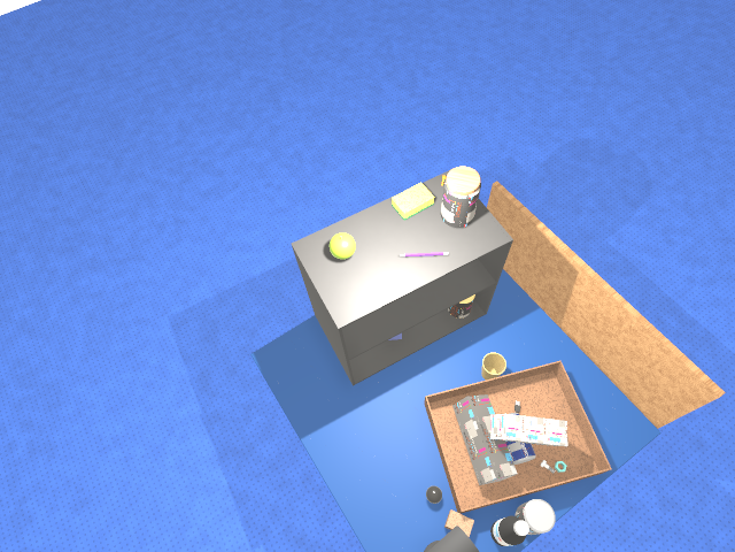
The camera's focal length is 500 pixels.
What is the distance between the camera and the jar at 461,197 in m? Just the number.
1.13
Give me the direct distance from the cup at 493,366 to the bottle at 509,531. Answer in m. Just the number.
0.47
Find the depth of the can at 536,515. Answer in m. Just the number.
1.18
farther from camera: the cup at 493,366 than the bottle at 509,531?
Yes.
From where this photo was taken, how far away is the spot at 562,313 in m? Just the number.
1.72
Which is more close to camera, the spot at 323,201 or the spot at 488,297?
spot at 488,297
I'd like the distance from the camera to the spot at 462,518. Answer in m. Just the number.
1.25
